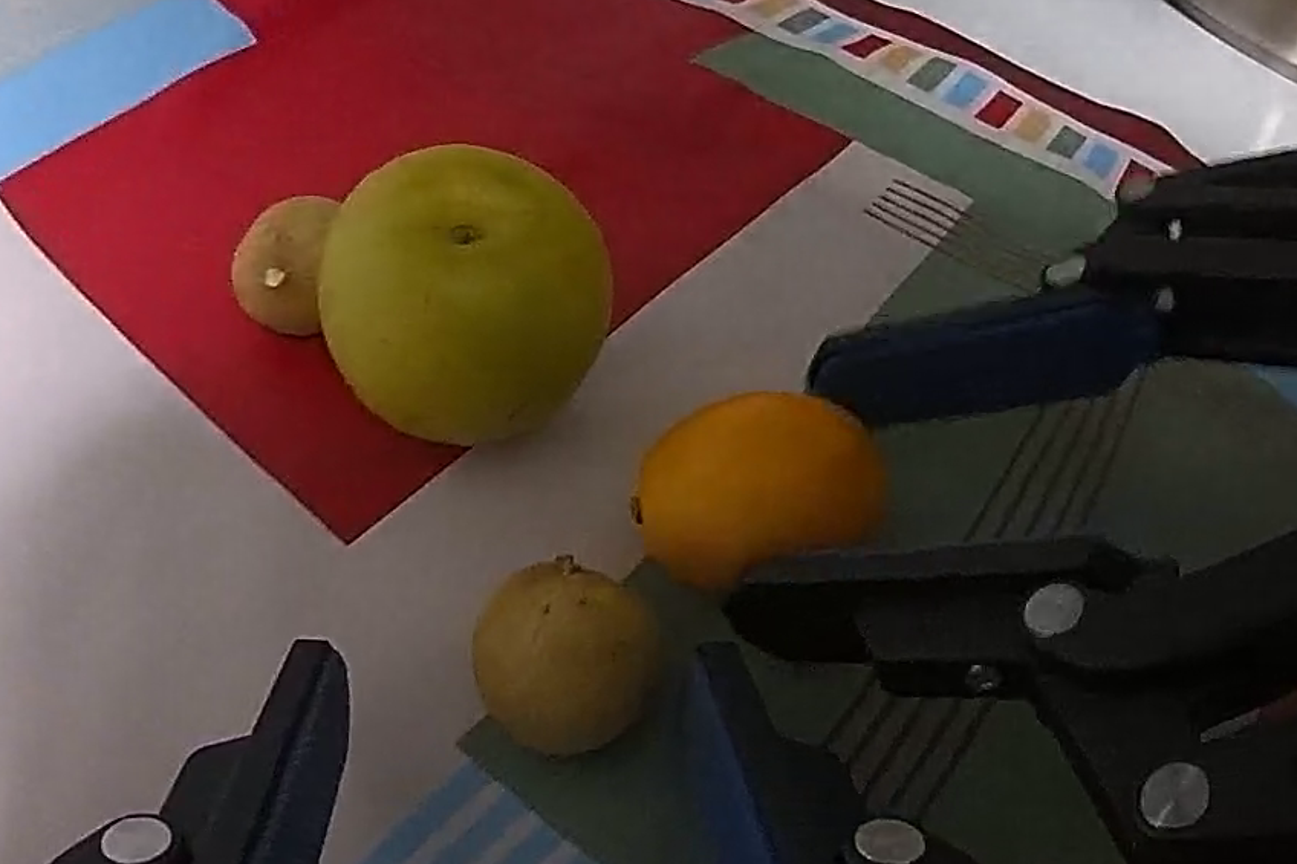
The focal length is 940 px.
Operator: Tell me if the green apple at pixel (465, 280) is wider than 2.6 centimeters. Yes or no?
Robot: yes
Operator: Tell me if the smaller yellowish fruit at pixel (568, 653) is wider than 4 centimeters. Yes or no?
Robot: no
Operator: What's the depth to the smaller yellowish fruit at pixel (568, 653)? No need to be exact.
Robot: 12 centimeters
